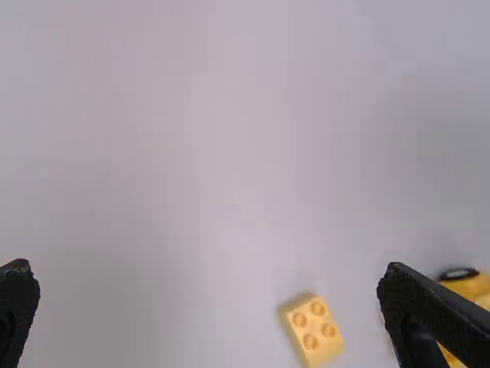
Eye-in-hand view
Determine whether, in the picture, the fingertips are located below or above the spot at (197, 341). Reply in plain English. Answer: In the picture, the fingertips are above the spot at (197, 341).
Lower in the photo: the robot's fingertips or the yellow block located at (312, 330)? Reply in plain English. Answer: The yellow block located at (312, 330) is lower in the photo.
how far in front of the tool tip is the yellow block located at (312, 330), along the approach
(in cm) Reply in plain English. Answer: Along where the gripper points, the separation between its tips and the yellow block located at (312, 330) is 10.5 cm.
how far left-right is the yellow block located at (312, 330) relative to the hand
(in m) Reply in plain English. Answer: Measured sideways from the fingers, the position of the yellow block located at (312, 330) is 0.077 m to the right.
